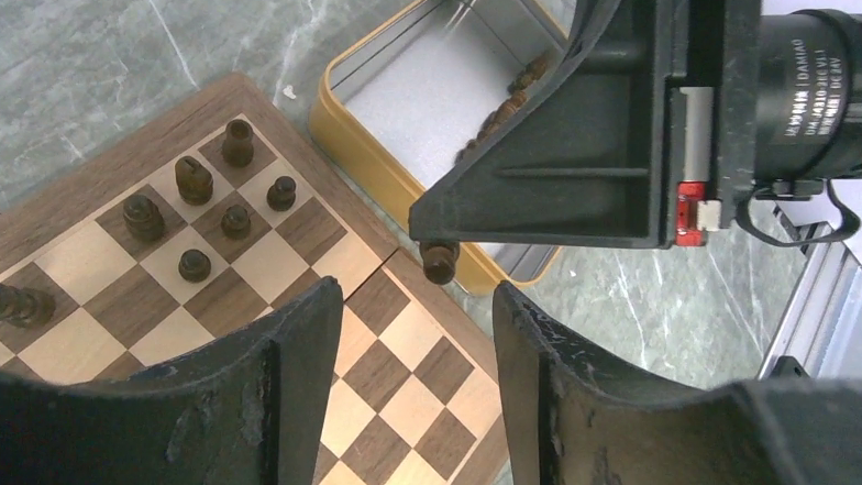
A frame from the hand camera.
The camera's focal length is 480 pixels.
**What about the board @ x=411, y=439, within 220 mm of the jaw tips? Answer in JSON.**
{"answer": true}

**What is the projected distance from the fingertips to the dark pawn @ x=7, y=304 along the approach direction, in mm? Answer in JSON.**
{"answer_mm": 11}

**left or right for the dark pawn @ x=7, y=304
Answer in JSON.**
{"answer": "left"}

